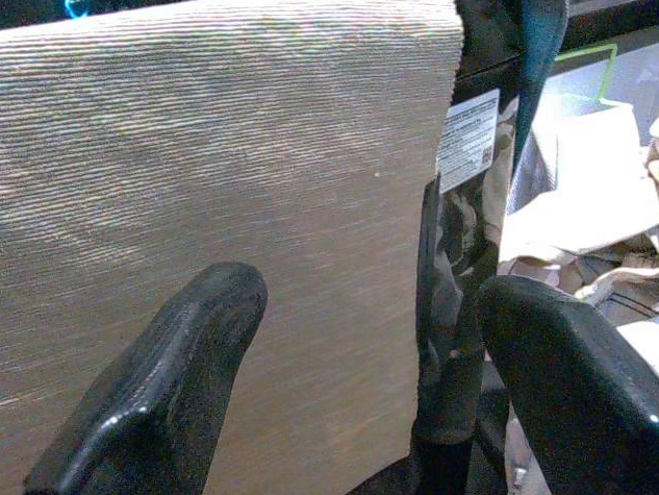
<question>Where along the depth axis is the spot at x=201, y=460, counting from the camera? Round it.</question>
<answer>7 centimeters</answer>
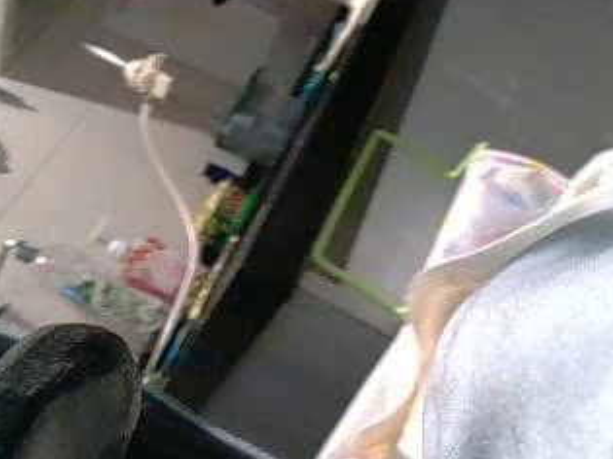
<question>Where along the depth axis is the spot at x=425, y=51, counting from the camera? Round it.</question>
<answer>85 centimeters</answer>
